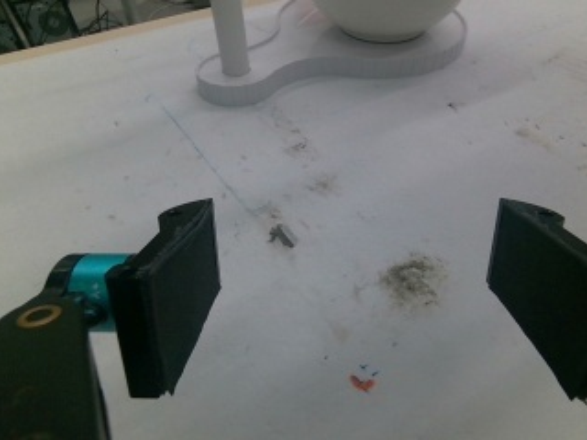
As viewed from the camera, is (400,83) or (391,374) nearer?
(391,374)

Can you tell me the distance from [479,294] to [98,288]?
0.15 meters

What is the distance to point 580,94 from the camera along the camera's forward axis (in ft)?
0.93

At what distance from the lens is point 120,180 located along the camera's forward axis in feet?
0.77

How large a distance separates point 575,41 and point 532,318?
0.38 m

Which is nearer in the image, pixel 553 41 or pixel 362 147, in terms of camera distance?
pixel 362 147

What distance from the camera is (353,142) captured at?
9.93 inches

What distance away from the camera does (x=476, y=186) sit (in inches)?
8.72

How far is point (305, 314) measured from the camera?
171 millimetres

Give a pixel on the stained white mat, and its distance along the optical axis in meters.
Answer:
(444, 184), 0.223 meters

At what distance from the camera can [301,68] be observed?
0.30m

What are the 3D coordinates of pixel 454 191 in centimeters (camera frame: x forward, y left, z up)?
(21.9, -9.1, 1.6)

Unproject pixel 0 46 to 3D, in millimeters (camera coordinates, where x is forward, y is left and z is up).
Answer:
(1170, 820, 488)

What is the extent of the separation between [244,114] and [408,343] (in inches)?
7.40

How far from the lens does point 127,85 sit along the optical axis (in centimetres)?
31.0

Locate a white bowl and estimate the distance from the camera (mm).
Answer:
[387,19], 290 mm

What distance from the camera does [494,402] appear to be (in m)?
0.14

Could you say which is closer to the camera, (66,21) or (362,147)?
(362,147)

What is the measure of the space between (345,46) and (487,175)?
6.31 inches
